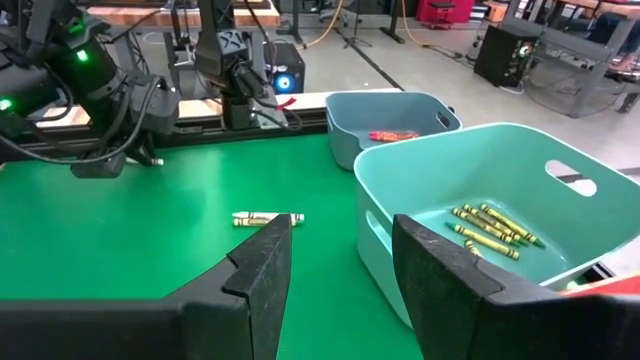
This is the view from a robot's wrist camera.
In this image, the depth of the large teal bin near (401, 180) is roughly 16in.
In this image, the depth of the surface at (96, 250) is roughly 15in.
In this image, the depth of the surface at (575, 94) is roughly 113in.
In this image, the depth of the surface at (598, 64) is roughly 98in.
